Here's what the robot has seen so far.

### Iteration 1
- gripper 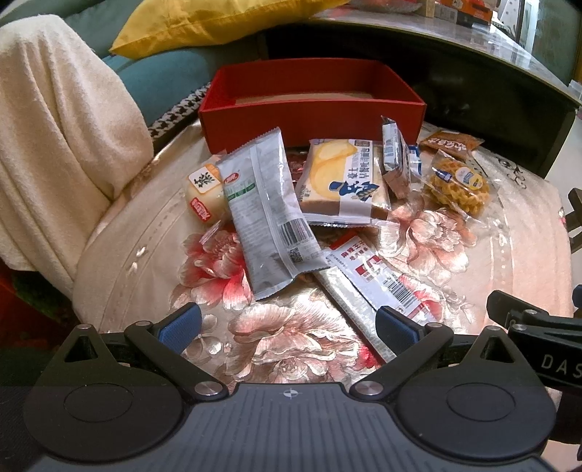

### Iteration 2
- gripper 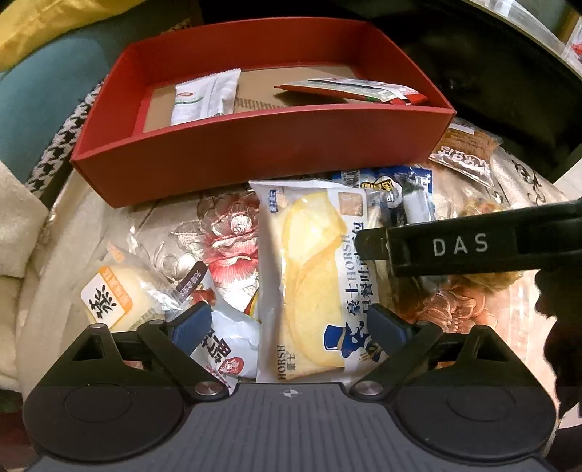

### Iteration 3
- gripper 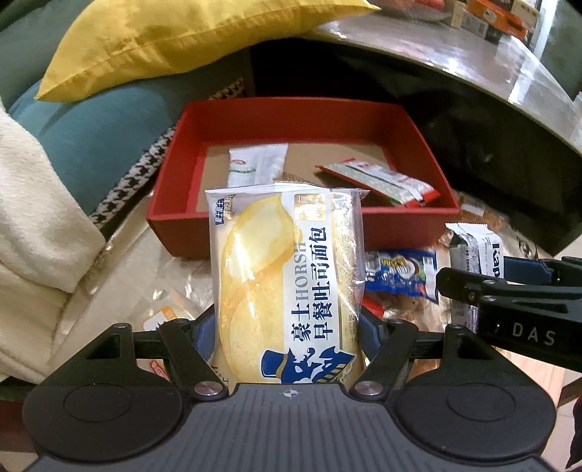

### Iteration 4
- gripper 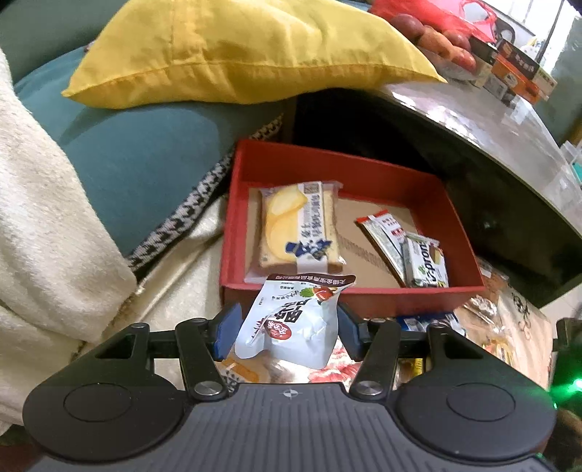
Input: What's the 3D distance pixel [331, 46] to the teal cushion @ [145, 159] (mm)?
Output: ~207 millimetres
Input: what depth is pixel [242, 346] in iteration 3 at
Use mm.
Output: Maybe 120 millimetres.
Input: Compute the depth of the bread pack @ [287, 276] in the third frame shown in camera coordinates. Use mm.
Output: That's 132 millimetres.
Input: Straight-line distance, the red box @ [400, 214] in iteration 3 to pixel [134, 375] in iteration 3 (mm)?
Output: Straight line: 198 millimetres.
